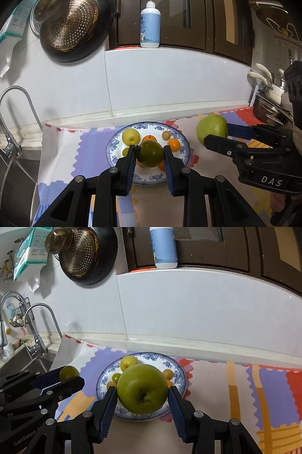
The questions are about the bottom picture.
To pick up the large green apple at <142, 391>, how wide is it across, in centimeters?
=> 4.5
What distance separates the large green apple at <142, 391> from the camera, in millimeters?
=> 107
